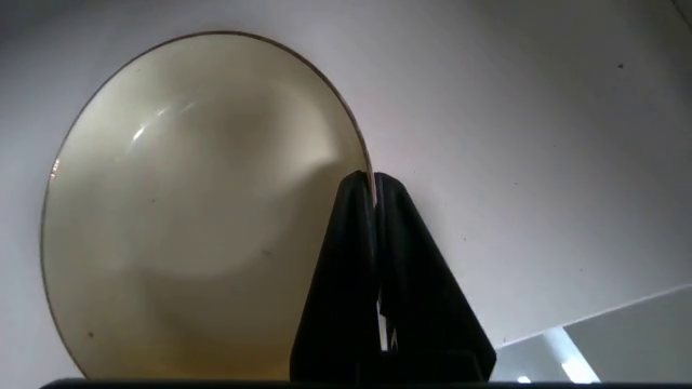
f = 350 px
the camera and the spot at pixel (394, 133) less than 9 inches apart? Answer yes or no.
Answer: Yes
Along the viewing direction, how far away is the spot at pixel (660, 93)?
Answer: The spot at pixel (660, 93) sits about 6.1 inches away.
depth of the spot at pixel (582, 58)
Answer: I'd estimate 6.3 inches.
Could you estimate how far the spot at pixel (315, 128) is from the camera?
Answer: The spot at pixel (315, 128) sits about 5.9 inches away.
Camera distance of the spot at pixel (319, 200)?
Answer: 6.0 inches or so.
